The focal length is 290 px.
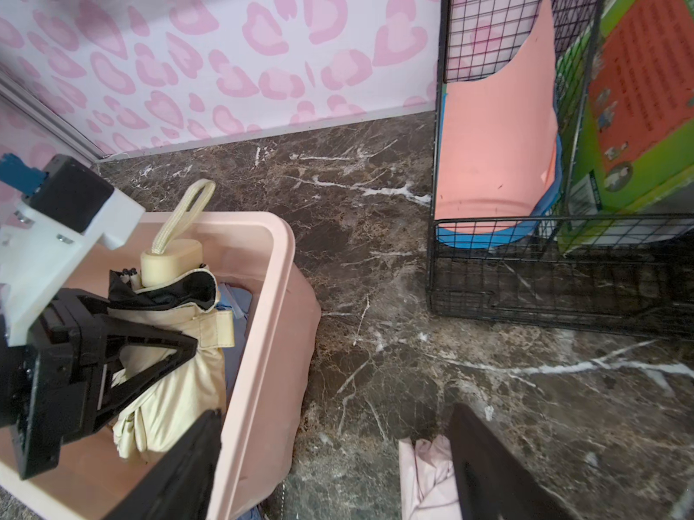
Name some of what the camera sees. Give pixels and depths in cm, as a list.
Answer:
- cream umbrella (192,392): 21.9 cm

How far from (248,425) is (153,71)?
54.7 centimetres

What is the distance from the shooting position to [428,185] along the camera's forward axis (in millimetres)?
368

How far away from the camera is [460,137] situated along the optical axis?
0.366 meters

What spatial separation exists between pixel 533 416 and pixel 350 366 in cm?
15.7

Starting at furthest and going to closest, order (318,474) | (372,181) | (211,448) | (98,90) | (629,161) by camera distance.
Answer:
(98,90)
(372,181)
(318,474)
(629,161)
(211,448)

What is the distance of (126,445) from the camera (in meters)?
0.203

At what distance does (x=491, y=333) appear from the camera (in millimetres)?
285

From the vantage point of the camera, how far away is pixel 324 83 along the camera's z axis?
0.442 meters

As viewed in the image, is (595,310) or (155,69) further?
(155,69)

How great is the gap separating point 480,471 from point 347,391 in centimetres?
22.8

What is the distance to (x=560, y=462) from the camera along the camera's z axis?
238mm

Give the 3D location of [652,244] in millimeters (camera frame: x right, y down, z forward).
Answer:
(265, -13, 283)

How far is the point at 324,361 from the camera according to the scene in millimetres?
313

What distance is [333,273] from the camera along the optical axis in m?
0.353

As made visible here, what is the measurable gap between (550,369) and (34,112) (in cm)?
92.9

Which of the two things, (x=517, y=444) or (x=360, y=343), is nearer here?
(x=517, y=444)

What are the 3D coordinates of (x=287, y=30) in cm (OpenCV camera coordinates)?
(-8.2, -28.7, 38.5)
